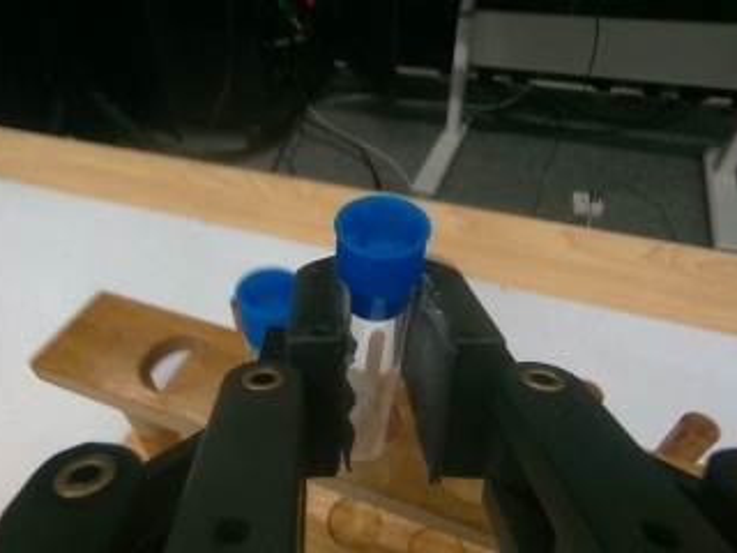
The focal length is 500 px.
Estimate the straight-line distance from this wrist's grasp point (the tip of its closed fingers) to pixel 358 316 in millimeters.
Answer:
30

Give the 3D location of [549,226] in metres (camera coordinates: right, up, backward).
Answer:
(0.127, 0.035, -0.367)

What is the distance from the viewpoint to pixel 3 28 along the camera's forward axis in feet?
3.943

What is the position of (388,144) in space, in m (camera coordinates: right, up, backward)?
(0.062, 0.445, -1.693)

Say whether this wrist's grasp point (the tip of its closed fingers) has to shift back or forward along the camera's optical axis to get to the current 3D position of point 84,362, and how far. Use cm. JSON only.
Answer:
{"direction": "forward", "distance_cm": 3.6}

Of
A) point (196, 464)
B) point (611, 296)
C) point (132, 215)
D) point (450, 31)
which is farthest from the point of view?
point (450, 31)

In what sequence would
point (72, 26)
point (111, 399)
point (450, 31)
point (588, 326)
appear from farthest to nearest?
point (450, 31) → point (72, 26) → point (588, 326) → point (111, 399)

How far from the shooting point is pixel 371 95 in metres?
1.952

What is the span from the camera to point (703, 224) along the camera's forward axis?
1358 millimetres

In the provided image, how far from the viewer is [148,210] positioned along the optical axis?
353mm

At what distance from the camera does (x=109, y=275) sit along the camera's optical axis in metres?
0.302

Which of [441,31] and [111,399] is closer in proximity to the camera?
[111,399]

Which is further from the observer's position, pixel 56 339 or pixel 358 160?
pixel 358 160

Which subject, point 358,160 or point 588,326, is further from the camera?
point 358,160

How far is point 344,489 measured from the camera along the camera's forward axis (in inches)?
5.06

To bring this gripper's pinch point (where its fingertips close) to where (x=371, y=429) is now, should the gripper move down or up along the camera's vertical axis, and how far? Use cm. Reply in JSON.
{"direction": "down", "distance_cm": 2.5}

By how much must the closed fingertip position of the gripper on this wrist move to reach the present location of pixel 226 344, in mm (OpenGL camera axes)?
(-43, -15, -41)

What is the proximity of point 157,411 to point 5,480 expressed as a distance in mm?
131

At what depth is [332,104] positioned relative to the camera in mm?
1908

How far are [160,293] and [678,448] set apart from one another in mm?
258

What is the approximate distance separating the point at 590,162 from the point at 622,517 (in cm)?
169.0

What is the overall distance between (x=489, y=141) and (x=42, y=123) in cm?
136.5

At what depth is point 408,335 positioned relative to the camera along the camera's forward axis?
9.1cm

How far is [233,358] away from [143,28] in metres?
1.443

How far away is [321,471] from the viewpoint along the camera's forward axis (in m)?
0.082

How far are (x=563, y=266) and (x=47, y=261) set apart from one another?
33.9 centimetres

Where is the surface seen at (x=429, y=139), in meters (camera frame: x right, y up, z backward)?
(0.200, 0.460, -1.703)
